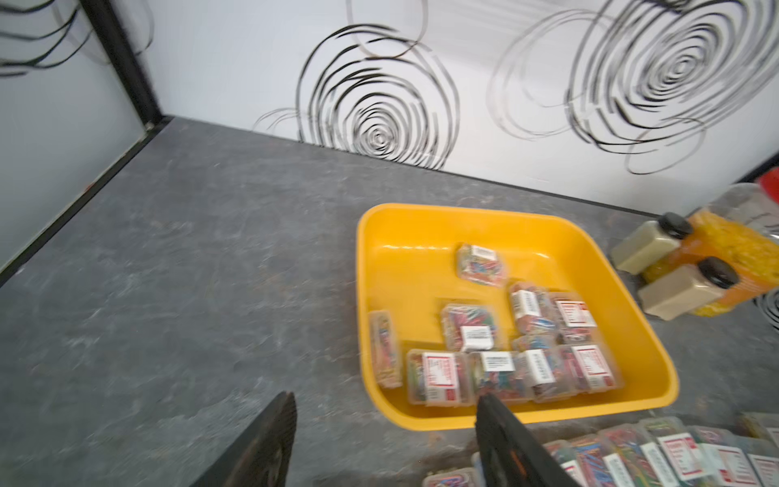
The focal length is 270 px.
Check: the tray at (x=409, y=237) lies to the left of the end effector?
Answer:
No.
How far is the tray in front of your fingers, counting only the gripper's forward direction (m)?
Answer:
0.301 m.
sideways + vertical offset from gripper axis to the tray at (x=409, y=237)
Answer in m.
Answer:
Right by 0.033 m; down by 0.082 m.
